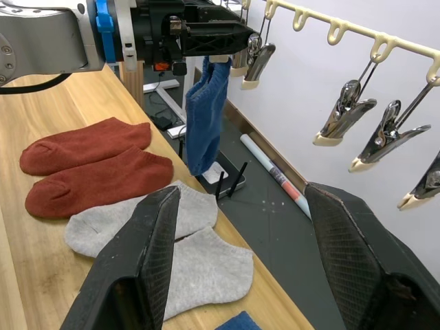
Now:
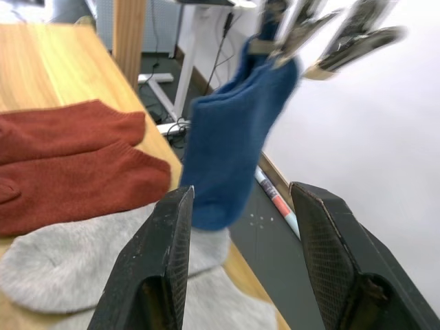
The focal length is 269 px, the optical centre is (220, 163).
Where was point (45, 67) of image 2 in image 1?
[71, 97]
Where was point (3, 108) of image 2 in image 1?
[47, 133]
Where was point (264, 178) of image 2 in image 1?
[272, 166]
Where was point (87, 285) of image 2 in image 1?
hidden
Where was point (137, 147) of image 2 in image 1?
[145, 150]
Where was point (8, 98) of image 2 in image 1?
[50, 125]
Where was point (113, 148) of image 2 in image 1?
[128, 153]
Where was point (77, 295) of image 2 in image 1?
hidden
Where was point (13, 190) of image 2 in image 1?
[65, 187]
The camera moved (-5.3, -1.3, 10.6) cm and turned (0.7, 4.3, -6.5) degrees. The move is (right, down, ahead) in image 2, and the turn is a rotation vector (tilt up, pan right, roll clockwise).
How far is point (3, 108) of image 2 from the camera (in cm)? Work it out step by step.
In image 1: (47, 133)
Lens distortion: small
With the camera's turn undone = (47, 133) rotated by (-0.7, -4.3, 6.5) degrees = (22, 113)
Shift in x = 22 - 3 = 19 px
Pixels from centre = 22 - 220 = -198 px
Depth = (focal length * move right - pixels from centre * move ahead) / shift = (269 * (-5.3) - (-198) * 10.6) / 19 = (-1425.7 - (-2098.8)) / 19 = 673.1 / 19 = 35.4 cm
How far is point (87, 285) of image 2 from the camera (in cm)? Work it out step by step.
In image 1: hidden, so can't triangulate
Estimated depth: about 22.2 cm
